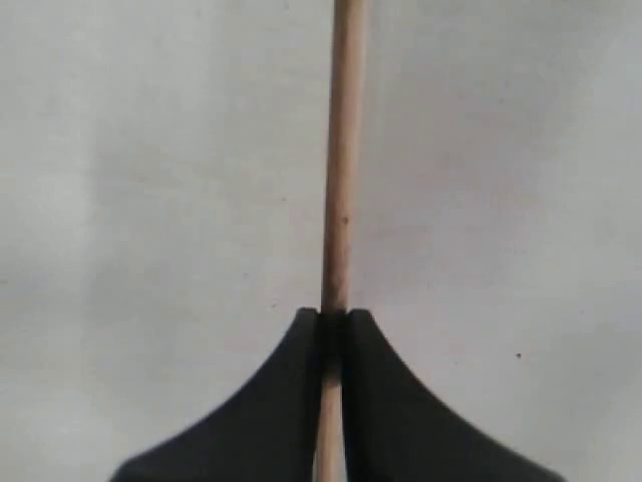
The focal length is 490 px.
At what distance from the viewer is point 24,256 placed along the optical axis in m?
0.124

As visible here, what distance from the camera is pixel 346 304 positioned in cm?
13.5

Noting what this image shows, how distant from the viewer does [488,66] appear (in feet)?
0.376

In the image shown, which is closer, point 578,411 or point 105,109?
point 105,109

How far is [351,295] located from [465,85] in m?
0.062

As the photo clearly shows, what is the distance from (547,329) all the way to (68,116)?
0.142m

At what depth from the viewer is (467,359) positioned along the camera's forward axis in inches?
5.99

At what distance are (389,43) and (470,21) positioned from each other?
1.8 centimetres

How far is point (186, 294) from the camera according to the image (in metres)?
0.134

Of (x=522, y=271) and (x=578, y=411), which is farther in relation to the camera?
(x=578, y=411)

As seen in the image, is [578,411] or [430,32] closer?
[430,32]

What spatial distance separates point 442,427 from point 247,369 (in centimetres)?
8.7

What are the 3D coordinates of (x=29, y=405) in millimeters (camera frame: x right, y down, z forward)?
(-84, 53, 144)

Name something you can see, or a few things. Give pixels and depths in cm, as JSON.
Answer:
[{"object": "wooden chopstick", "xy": [341, 152], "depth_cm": 12.0}]

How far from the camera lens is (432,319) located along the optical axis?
0.145 m

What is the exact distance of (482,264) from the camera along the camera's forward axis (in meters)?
0.138

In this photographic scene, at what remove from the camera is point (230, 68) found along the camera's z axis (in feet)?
0.359

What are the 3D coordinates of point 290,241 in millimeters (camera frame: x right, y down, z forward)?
(-8, 5, 130)
